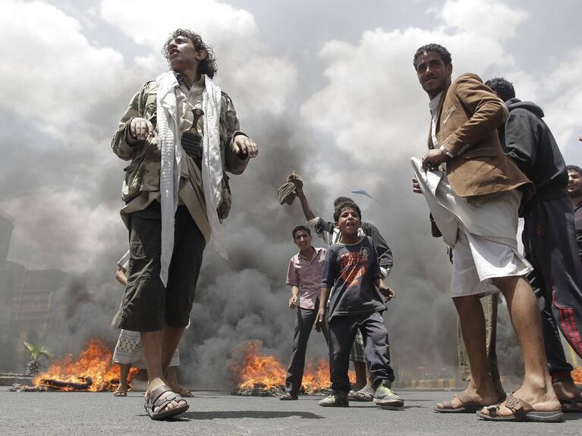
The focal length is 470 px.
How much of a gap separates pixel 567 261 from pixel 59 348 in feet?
61.9

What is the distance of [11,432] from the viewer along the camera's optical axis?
1.53 m

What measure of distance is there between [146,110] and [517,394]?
230cm

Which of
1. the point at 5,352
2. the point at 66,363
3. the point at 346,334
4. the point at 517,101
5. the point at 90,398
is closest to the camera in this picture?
the point at 517,101

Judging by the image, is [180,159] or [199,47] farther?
[199,47]

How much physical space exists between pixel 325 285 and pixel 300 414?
1.39 metres

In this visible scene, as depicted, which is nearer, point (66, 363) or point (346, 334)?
point (346, 334)

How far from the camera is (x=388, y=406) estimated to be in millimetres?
3234

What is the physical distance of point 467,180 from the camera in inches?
90.6

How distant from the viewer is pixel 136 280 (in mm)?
2229

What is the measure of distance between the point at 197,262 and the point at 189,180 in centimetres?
44

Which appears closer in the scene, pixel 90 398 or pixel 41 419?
pixel 41 419

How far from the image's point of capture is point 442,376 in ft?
85.7

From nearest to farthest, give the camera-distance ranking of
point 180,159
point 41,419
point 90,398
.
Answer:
point 41,419
point 180,159
point 90,398

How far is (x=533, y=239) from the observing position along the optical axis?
2.52 metres

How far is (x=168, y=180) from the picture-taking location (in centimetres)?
232

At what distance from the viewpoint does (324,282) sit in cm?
382

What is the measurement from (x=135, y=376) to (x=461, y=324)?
8.02 meters

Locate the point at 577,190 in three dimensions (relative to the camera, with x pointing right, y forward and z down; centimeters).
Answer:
(250, 414, -24)

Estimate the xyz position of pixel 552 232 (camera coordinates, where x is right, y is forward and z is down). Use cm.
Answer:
(134, 243, 7)

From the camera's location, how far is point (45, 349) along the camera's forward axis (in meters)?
38.2

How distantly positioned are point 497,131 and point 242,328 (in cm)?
1446

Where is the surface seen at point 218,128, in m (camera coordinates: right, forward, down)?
(-0.40, 2.64, -0.50)
